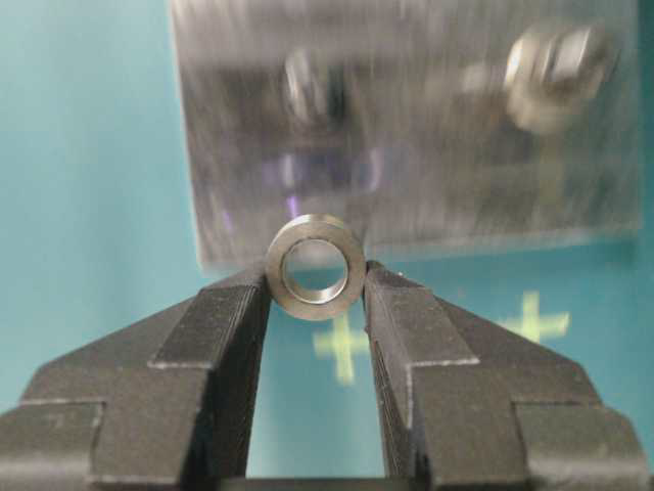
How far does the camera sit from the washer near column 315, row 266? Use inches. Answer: Around 9.2 inches
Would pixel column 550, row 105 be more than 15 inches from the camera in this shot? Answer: No
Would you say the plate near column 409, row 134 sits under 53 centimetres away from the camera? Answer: Yes
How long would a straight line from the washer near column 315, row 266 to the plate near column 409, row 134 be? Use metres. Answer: Around 0.055 metres
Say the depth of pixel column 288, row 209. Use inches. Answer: Around 8.9 inches
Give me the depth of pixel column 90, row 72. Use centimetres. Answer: Around 24.4 centimetres
